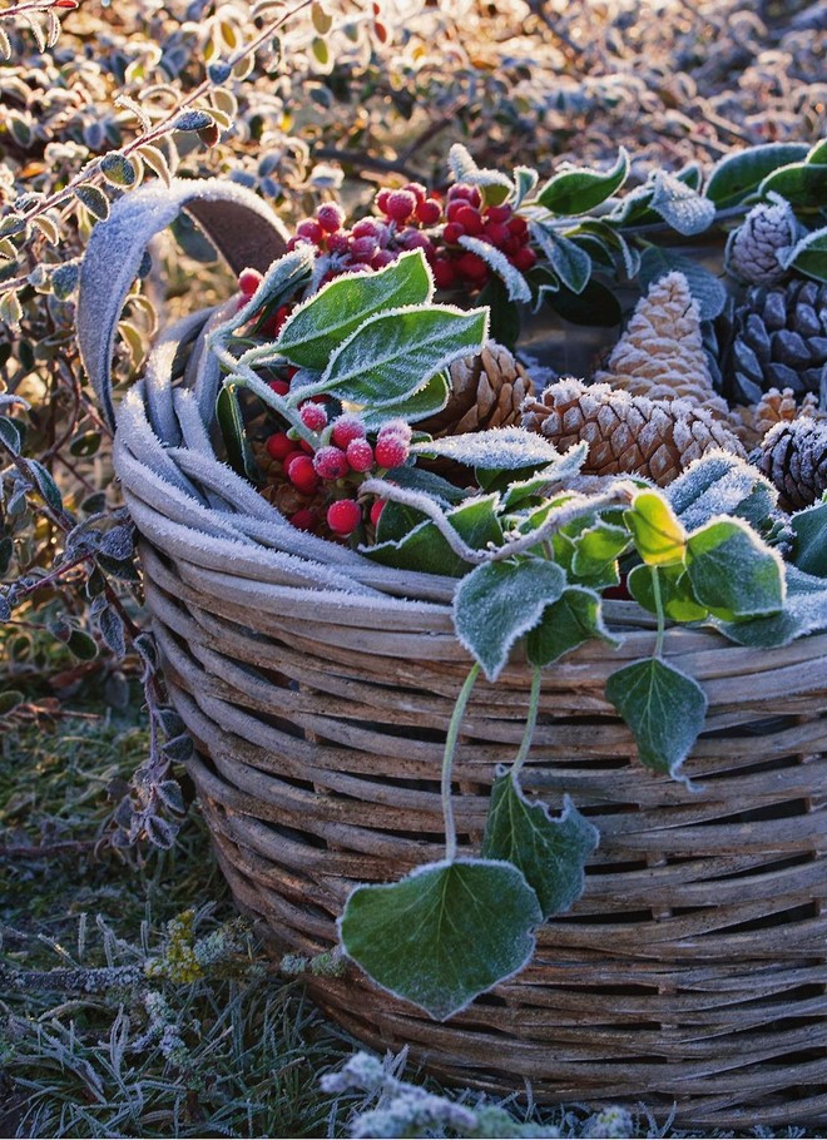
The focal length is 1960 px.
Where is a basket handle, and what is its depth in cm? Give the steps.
Pixel: (132, 241)
Edge pixels: (77, 326), (244, 188)
Size in the image = sqrt((244 - 77)^2 + (326 - 188)^2) = 217 px
Actual size: about 9.0 cm
Distance = focal length * actual size / size in the image = 1960 * 9.0 / 217 = 81.3 cm
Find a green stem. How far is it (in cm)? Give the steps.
Pixel: (449, 759)
Edge pixels: (446, 860), (474, 664)
Size in the image = sqrt((474 - 446)^2 + (860 - 664)^2) = 198 px
Actual size: about 6.4 cm
Distance = focal length * actual size / size in the image = 1960 * 6.4 / 198 = 63.4 cm
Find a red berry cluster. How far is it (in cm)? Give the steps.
Pixel: (421, 232)
Edge pixels: (296, 232), (526, 234)
Size in the image = sqrt((526 - 296)^2 + (234 - 232)^2) = 230 px
Actual size: about 10.6 cm
Distance = focal length * actual size / size in the image = 1960 * 10.6 / 230 = 90.3 cm
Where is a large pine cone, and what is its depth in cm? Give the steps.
Pixel: (625, 430)
Edge pixels: (523, 410), (743, 452)
Size in the image = sqrt((743 - 523)^2 + (452 - 410)^2) = 224 px
Actual size: about 9.1 cm
Distance = focal length * actual size / size in the image = 1960 * 9.1 / 224 = 79.6 cm
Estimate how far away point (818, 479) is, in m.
0.781
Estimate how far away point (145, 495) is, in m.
0.729
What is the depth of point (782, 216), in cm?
91.1
